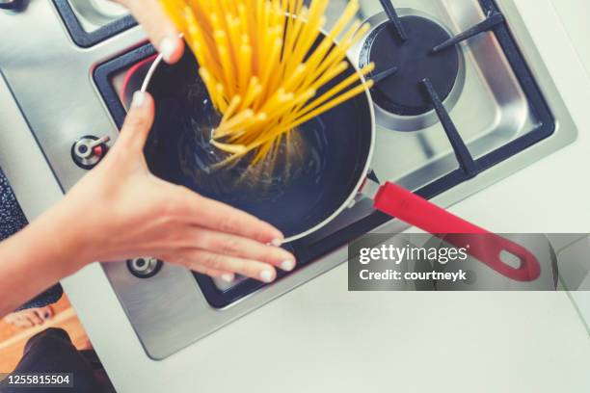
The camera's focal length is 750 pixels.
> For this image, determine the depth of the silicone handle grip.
25.0 inches
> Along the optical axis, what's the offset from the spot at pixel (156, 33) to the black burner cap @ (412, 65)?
5.0 inches
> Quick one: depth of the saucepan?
24.2 inches
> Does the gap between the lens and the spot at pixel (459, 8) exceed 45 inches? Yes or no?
no
